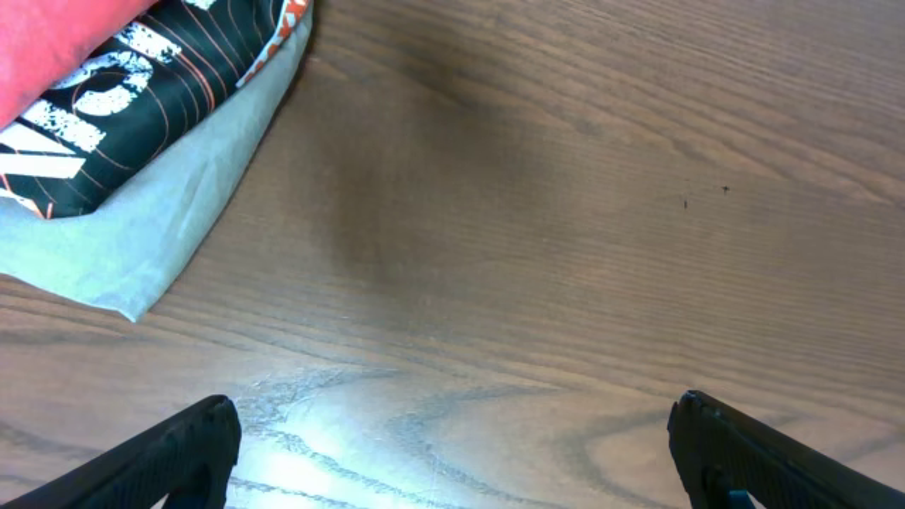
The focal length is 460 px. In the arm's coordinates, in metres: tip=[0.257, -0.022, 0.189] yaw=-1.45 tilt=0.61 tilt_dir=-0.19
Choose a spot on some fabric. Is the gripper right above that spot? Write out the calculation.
Fabric: at (164, 71)
Going straight down, the gripper lands at: (387, 345)
Gap right in the image ≈ -0.118 m
Gap up in the image ≈ 0.137 m
Image right, in the arm's axes = (cos(yaw), sin(yaw)) = (cos(-1.45), sin(-1.45)) = (0.121, -0.993)
Image up, in the arm's axes = (-sin(yaw), cos(yaw)) = (0.993, 0.121)
Move = gap right · image right + gap up · image up = -0.118 · (0.121, -0.993) + 0.137 · (0.993, 0.121) = (0.122, 0.134) m
New position = tip + move = (0.257, -0.022) + (0.122, 0.134) = (0.379, 0.112) m
Length of the move = √(0.122² + 0.134²) = 0.181 m
Lined up (within 0.02 m)? 0.181 ≥ 0.02, so no
